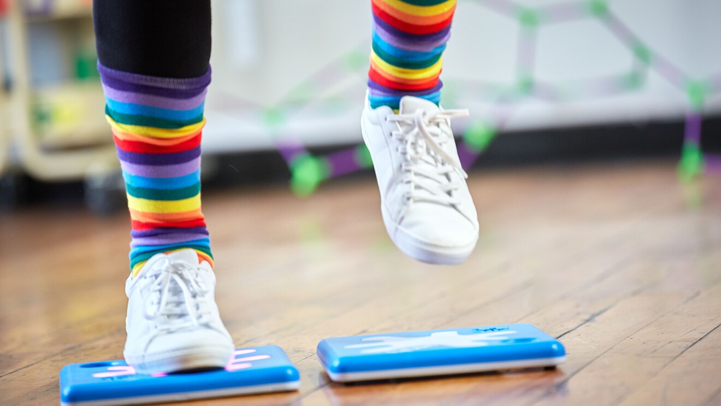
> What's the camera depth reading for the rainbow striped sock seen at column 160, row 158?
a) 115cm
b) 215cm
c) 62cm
a
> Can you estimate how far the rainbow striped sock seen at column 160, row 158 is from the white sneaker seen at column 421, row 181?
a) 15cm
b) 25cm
b
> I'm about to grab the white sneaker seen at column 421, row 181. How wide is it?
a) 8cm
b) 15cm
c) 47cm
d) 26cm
a
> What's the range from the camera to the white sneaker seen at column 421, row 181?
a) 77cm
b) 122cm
b
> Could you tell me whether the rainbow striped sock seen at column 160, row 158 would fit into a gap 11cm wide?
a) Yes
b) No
a
